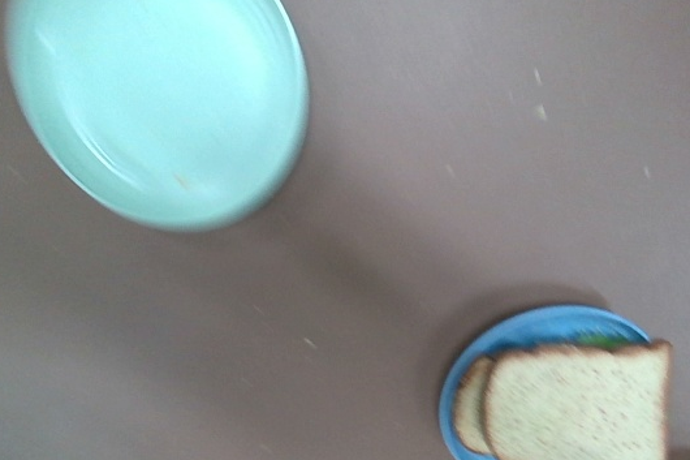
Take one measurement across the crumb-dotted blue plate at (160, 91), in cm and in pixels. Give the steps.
Real size ≈ 20.5 cm
Opposite edges: (21, 105), (307, 105)
Size in the image = 307 − 21 = 286 px
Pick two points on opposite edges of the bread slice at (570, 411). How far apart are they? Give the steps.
Real size ≈ 14.3 cm
Opposite edges: (484, 411), (665, 411)
Size in the image = 665 − 484 = 181 px
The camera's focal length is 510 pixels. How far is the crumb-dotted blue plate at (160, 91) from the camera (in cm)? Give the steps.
Depth = focal length × real size ÷ size in the image = 510 × 20.5 ÷ 286 = 36.6 cm
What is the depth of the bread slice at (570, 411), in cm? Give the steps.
Depth = focal length × real size ÷ size in the image = 510 × 14.3 ÷ 181 = 40.3 cm
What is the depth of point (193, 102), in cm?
36.4
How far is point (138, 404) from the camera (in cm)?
48.8
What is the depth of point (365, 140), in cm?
37.7
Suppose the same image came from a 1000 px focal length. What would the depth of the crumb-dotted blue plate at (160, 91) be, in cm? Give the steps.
Depth = focal length × real size ÷ size in the image = 1000 × 20.5 ÷ 286 = 71.7 cm
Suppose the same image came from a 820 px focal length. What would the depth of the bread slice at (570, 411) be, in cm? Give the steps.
Depth = focal length × real size ÷ size in the image = 820 × 14.3 ÷ 181 = 64.8 cm
